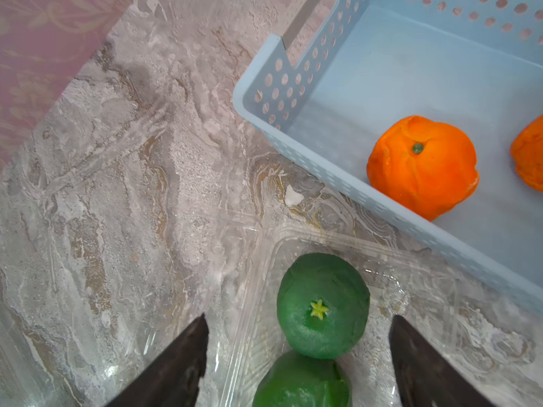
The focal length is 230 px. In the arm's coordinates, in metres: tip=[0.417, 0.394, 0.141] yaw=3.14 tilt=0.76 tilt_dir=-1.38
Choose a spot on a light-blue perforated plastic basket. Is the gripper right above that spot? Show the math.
Light-blue perforated plastic basket: pixel (472, 64)
Going straight down, the gripper lands at: (312, 308)
Error right in the image ≈ 0.155 m
Error up in the image ≈ 0.204 m
Image right, in the arm's axes = (cos(yaw), sin(yaw)) = (cos(3.14), sin(3.14)) = (-1.000, 0.002)
Image up, in the arm's axes = (-sin(yaw), cos(yaw)) = (-0.002, -1.000)
Move = error right × image right + error up × image up = 0.155 × (-1.000, 0.002) + 0.204 × (-0.002, -1.000) = (-0.155, -0.204) m
Target = tip + move = (0.417, 0.394) + (-0.155, -0.204) = (0.262, 0.190) m
Length of the move = √((-0.155)² + (-0.204)²) = 0.256 m
Lined up (within 0.02 m)? 0.256 ≥ 0.02, so no
